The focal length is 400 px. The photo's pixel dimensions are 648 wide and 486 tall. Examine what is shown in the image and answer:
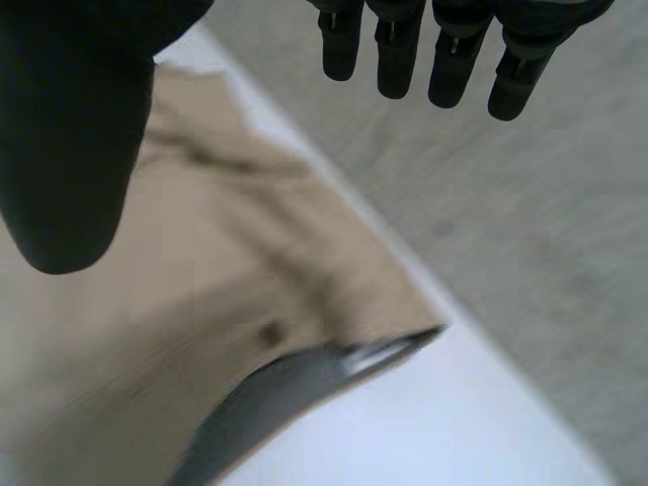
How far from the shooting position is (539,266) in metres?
0.577

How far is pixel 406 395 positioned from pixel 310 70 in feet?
1.846

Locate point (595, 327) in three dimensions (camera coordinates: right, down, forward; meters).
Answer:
(0.386, 0.123, 0.554)

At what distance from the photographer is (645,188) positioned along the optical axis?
0.504m

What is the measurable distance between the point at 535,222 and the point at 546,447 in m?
0.300

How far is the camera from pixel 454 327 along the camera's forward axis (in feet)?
1.922

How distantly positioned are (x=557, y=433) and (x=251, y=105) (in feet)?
2.279

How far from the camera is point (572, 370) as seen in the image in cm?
57.6

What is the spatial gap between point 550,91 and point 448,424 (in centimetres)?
45.1

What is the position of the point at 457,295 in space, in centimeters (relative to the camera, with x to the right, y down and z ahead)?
(22.0, 8.9, 64.2)

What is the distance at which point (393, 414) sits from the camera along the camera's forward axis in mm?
358

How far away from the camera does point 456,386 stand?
1.532 feet

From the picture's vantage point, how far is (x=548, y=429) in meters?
0.551

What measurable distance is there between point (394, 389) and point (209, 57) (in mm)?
644

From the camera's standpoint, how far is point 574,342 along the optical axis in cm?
56.9

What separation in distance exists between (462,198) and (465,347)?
0.731ft

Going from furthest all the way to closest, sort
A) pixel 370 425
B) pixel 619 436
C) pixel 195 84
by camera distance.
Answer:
pixel 619 436, pixel 195 84, pixel 370 425

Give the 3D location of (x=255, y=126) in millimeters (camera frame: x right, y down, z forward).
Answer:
(-103, -181, 635)

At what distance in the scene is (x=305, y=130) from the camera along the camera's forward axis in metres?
0.730

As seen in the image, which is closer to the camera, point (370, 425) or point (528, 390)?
point (370, 425)

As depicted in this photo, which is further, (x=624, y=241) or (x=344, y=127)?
(x=344, y=127)

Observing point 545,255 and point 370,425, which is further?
point 545,255

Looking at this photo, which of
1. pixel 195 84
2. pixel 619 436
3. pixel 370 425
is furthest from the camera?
pixel 619 436
